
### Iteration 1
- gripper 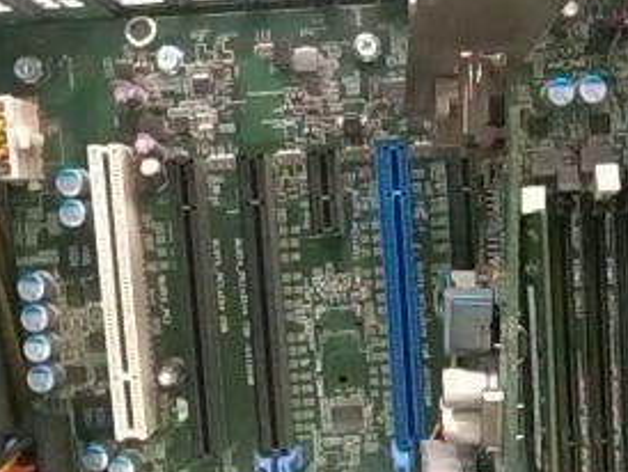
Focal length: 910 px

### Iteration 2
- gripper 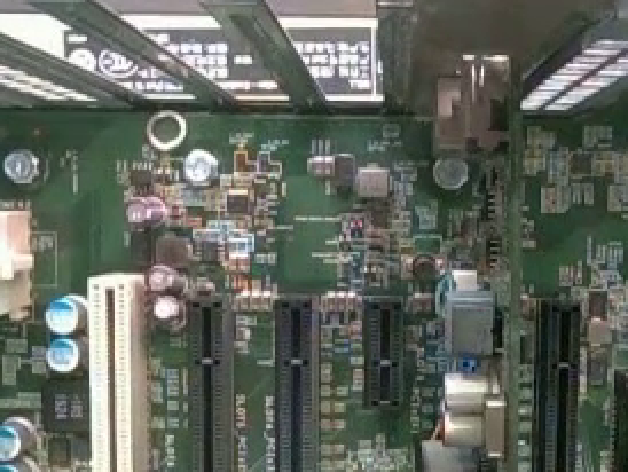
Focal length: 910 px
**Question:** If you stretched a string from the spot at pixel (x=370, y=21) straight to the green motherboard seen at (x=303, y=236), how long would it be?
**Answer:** 3.8 inches.

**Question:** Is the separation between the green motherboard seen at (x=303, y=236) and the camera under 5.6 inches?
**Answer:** Nope.

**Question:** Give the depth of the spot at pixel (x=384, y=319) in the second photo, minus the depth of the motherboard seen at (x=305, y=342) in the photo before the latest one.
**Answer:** -2.5 inches.

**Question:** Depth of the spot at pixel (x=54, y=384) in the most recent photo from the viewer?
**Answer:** 8.6 inches.

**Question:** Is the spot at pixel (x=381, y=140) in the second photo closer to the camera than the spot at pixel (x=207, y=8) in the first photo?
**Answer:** Yep.

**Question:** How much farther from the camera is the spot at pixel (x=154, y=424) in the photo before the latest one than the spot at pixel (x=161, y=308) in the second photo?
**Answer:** 2.5 inches.

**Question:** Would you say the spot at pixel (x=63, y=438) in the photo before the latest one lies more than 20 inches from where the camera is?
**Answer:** Nope.

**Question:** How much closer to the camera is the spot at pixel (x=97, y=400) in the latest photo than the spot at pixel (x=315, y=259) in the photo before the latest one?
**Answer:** 2.6 inches.

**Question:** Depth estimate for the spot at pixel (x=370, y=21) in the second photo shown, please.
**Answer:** 4.9 inches.

